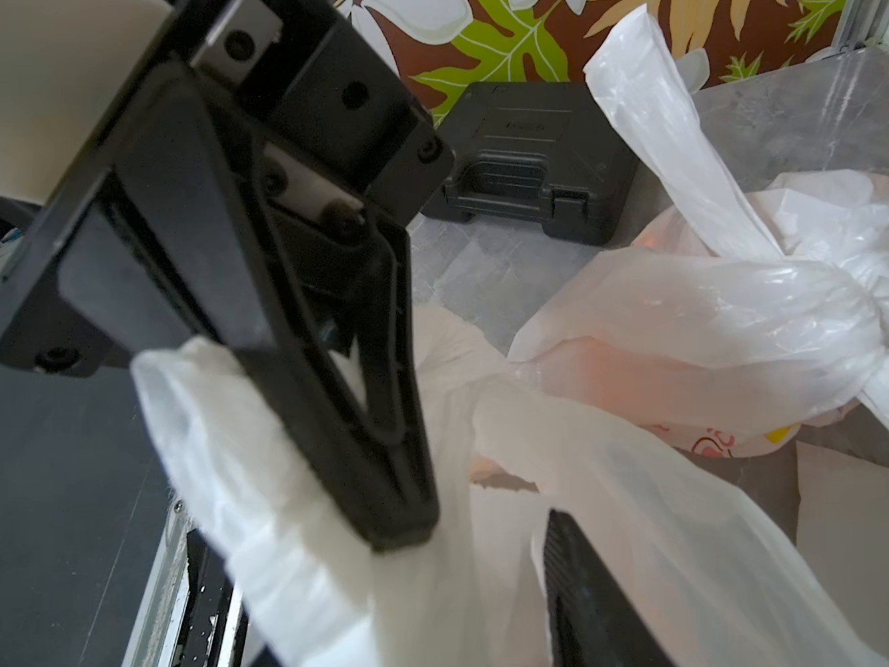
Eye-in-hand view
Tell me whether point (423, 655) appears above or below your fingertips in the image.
In the image, point (423, 655) is below the fingertips.
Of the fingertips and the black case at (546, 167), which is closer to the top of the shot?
The black case at (546, 167) is nearer the top of the shot than the fingertips.
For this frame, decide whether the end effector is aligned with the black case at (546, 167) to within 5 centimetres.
No
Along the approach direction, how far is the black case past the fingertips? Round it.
39 centimetres from the fingertips.
